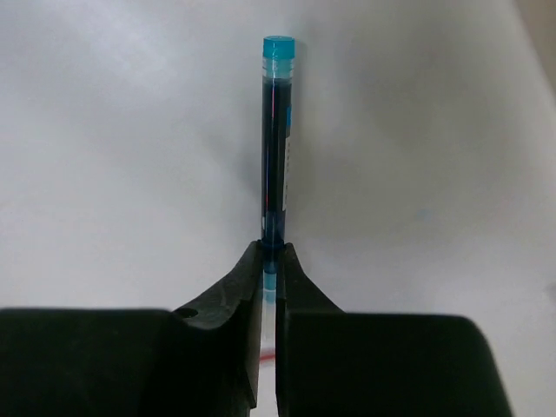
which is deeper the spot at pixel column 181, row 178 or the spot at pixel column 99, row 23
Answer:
spot at pixel column 181, row 178
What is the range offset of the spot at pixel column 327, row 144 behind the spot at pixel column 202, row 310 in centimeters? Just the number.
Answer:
6
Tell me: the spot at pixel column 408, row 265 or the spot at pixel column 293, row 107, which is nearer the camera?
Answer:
spot at pixel column 293, row 107
